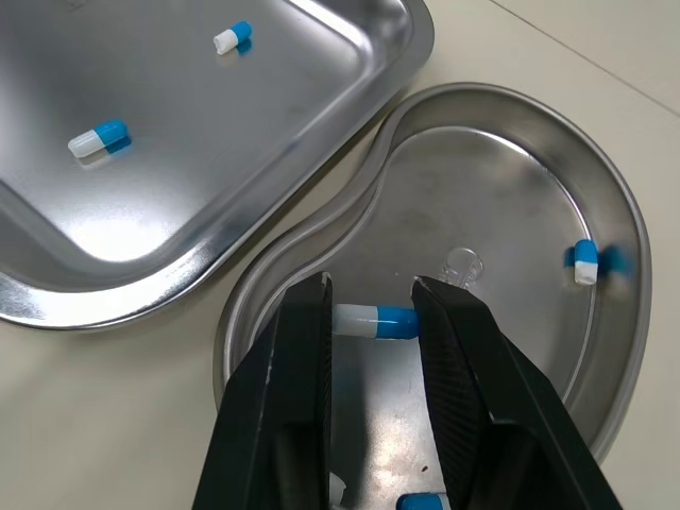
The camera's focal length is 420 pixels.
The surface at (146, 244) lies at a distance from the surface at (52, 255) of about 2.7 centimeters.
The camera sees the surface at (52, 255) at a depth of 12.9 centimeters.
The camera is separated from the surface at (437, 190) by 17.3 centimeters.
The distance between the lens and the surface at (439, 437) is 8.0 centimeters.
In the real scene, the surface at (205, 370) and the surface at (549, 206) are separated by 15.6 centimeters, point to point.
